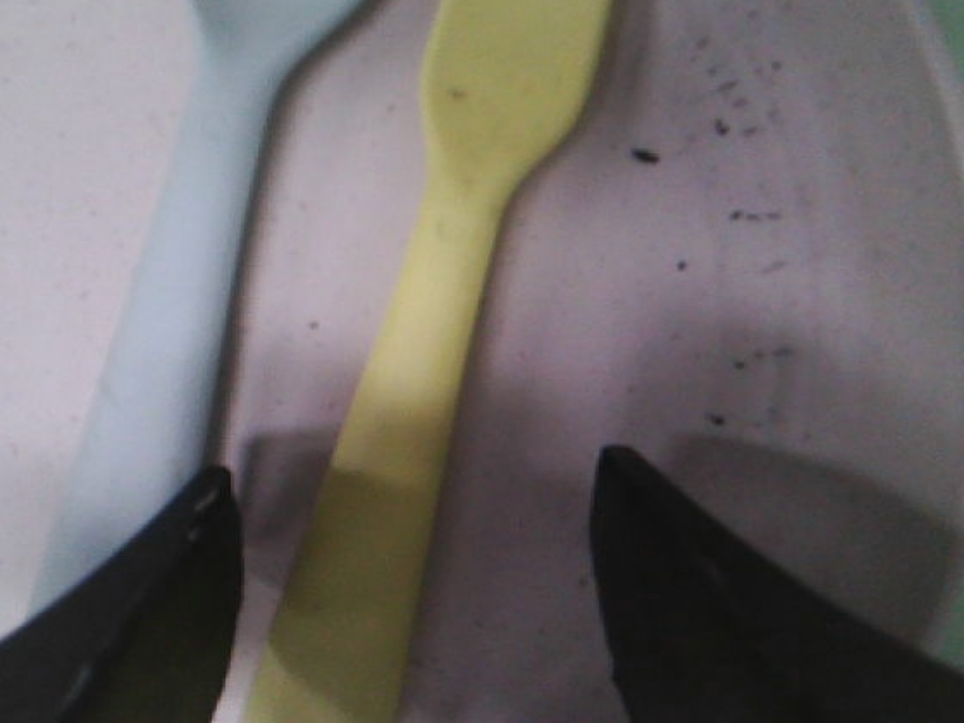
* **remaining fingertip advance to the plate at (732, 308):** 21 millimeters
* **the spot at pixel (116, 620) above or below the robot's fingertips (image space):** Below
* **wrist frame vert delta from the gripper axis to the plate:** Up 23 millimeters
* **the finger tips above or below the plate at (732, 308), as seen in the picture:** Below
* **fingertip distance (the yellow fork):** 73 millimeters
